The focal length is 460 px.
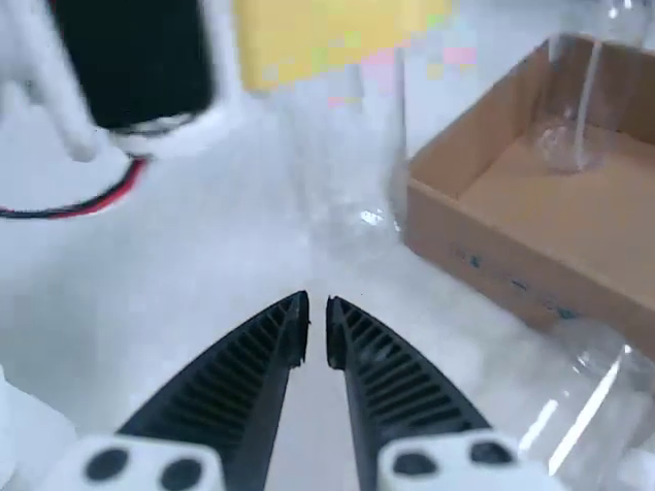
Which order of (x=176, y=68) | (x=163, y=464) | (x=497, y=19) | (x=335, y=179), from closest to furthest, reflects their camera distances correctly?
(x=163, y=464) < (x=176, y=68) < (x=335, y=179) < (x=497, y=19)

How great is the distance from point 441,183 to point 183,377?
0.696 ft

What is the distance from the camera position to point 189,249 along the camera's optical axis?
29.2 cm

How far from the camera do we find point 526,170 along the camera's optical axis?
0.305 metres

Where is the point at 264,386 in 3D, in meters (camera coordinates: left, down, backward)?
(0.013, 0.030, -0.099)

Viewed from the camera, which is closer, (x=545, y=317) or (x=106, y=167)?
(x=545, y=317)

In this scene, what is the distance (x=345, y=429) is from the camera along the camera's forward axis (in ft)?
0.684

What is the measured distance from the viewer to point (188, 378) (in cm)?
9.7

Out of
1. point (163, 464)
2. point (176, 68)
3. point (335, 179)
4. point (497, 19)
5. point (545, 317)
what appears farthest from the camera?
point (497, 19)

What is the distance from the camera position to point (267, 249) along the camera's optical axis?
0.926 ft

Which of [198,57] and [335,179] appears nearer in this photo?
[198,57]

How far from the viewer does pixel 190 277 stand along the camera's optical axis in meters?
0.278

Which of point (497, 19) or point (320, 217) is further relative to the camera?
point (497, 19)

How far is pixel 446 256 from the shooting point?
0.824ft

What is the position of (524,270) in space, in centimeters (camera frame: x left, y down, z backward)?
(-9.2, 1.2, -21.6)

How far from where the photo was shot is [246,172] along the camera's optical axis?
329 mm

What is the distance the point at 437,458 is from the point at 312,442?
14.5 centimetres

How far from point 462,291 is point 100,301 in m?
0.209

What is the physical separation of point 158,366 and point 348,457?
0.110m

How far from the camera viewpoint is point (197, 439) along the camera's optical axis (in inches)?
3.23

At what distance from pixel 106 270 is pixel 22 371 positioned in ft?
0.232

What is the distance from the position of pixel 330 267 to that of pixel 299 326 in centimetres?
14.5

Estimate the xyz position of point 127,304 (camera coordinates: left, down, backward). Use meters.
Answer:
(0.116, 0.034, -0.273)
